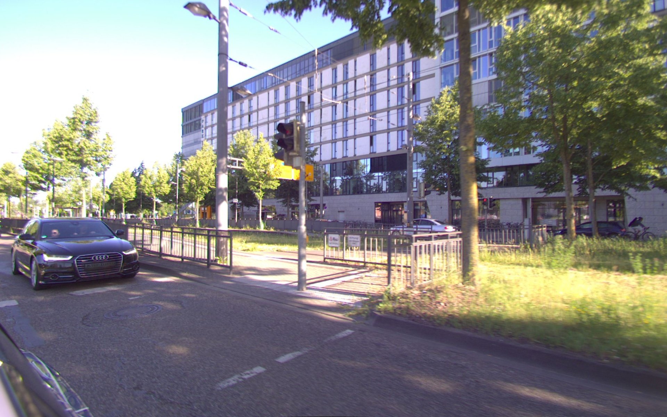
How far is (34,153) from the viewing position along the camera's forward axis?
2389cm

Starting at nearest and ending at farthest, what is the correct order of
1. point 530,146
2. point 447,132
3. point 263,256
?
point 263,256 < point 530,146 < point 447,132

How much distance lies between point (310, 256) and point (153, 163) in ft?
117

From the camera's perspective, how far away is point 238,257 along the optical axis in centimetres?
1059

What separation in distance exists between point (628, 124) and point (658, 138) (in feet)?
3.26

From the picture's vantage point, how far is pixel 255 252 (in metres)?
12.5

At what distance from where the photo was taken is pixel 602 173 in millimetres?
23232

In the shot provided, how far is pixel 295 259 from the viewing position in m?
10.2

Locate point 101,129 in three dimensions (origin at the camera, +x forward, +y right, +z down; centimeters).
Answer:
(1898, -1243, -414)

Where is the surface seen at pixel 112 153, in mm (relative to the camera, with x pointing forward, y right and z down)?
(18879, -11772, -2826)

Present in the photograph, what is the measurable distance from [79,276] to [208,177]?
25.8m

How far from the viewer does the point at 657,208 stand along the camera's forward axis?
29.9 meters

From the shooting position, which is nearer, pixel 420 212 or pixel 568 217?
pixel 568 217

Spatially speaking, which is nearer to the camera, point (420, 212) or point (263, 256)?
point (263, 256)

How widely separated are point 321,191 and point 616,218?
29.3 meters

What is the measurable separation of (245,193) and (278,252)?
34.4 m

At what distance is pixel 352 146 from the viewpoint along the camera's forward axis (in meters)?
52.3

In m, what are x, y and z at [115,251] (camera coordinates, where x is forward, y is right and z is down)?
(8.05, -4.95, 0.99)

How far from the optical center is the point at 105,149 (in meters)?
18.2

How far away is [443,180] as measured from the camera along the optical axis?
97.5 feet

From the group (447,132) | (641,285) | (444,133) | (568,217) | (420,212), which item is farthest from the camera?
(420,212)

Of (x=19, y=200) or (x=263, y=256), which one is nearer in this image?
(x=263, y=256)

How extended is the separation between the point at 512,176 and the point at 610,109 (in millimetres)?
33068
